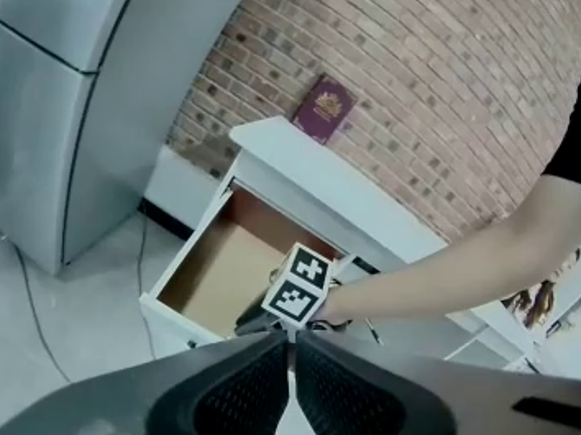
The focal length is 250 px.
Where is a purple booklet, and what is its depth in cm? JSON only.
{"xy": [322, 105], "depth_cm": 83.8}
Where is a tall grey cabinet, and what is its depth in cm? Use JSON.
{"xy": [118, 4], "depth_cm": 31.3}
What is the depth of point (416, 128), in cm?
87.4
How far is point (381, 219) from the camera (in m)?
0.595
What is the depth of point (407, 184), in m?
0.972
